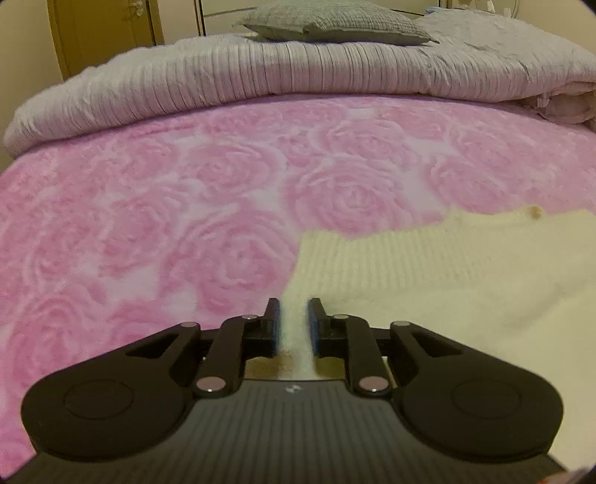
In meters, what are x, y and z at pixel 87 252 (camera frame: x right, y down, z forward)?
(-0.211, 0.013, 0.229)

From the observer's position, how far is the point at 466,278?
6.87 inches

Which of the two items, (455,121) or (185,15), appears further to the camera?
(185,15)

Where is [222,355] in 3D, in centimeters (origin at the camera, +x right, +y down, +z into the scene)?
(-2.1, 3.4, 7.5)

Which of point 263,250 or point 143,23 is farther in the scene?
point 143,23

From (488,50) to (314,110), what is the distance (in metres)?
0.602

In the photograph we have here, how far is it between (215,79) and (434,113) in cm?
40.7

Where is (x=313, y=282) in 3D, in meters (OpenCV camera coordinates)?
(0.013, 0.028, 0.184)

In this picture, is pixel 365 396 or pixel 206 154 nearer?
pixel 365 396

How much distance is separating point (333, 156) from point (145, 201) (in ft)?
0.741

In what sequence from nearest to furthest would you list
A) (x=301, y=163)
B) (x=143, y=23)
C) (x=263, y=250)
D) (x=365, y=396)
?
(x=365, y=396)
(x=263, y=250)
(x=301, y=163)
(x=143, y=23)

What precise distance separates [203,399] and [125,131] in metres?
0.562

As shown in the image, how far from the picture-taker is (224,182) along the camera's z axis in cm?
29.3

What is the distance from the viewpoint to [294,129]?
37.5 cm

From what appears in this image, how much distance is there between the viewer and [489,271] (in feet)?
0.576

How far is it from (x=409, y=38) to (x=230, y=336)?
2.447 ft

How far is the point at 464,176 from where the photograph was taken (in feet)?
0.958

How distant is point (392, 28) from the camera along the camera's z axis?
48.5 cm

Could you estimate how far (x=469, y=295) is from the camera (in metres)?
0.164

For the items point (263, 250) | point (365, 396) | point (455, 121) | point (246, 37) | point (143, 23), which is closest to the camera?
point (365, 396)

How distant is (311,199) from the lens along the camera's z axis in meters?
0.265

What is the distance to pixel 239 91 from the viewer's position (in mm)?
455

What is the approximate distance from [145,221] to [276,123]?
240 mm
